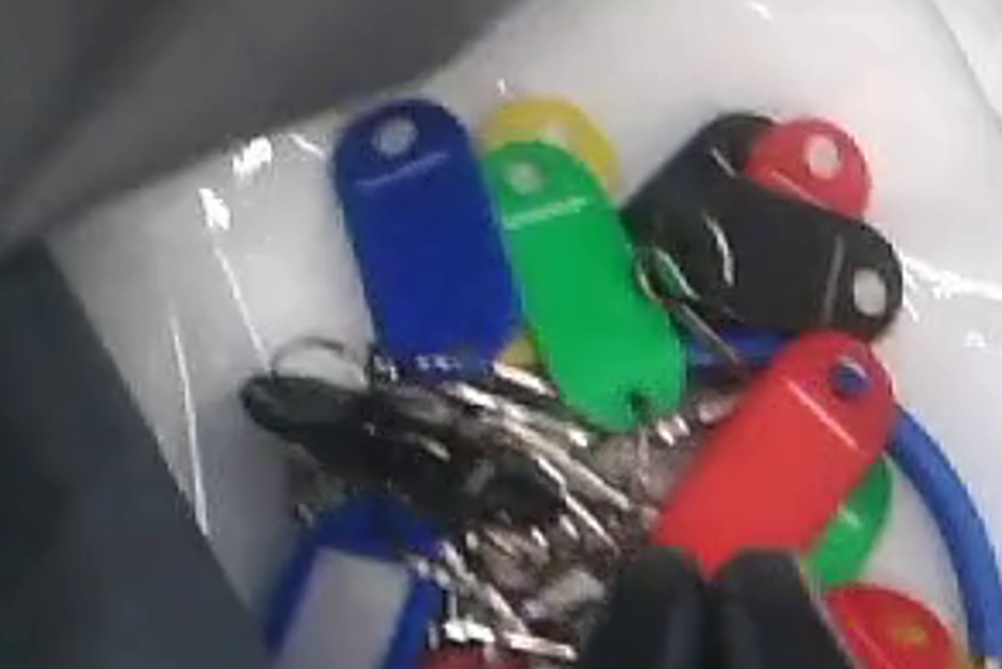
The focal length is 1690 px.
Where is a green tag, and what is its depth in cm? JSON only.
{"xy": [609, 348], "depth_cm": 25.0}
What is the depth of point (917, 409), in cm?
27.3
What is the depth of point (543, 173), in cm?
25.9
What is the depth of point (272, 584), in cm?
24.1
